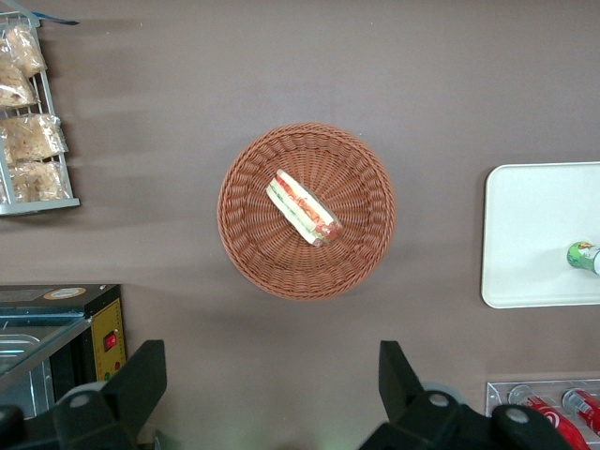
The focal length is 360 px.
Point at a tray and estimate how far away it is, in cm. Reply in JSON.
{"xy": [534, 235], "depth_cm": 63.3}
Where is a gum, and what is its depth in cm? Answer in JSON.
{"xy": [583, 256], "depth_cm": 61.0}
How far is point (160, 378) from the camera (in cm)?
13.8
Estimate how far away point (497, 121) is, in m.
0.602
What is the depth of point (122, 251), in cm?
63.1
